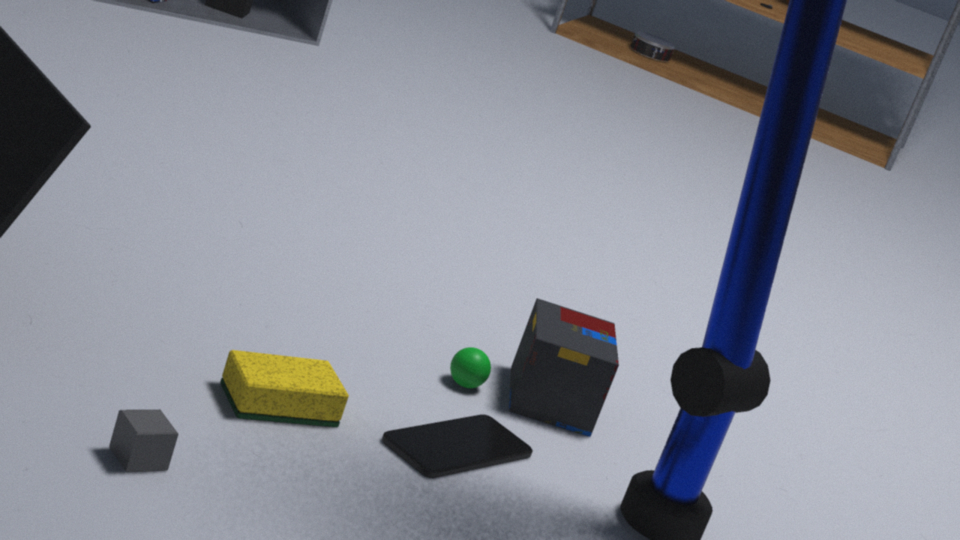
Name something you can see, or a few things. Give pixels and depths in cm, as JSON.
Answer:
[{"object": "cube", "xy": [143, 440], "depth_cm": 124.2}, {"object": "box", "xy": [563, 367], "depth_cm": 155.2}]

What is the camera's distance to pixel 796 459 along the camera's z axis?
1691 millimetres

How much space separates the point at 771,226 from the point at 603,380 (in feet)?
0.911

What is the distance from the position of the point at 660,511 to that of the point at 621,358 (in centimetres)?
39.4

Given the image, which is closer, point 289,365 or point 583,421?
point 289,365

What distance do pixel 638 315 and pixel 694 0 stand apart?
2404 mm

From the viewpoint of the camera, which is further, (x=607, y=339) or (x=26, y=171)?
(x=607, y=339)

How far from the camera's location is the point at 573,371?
1553 millimetres

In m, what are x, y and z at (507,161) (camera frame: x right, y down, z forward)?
(0.039, -0.155, 2.333)

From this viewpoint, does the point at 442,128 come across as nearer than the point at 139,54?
No

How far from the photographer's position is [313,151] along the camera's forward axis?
209.5 centimetres

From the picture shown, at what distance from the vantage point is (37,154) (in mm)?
1328

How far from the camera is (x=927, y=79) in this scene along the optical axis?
3.028 meters

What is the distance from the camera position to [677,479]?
4.649ft

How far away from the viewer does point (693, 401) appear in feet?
4.551

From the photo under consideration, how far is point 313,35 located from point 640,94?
699 millimetres

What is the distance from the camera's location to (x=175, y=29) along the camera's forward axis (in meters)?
2.398

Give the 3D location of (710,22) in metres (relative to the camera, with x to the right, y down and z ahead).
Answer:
(0.561, -0.603, 3.966)
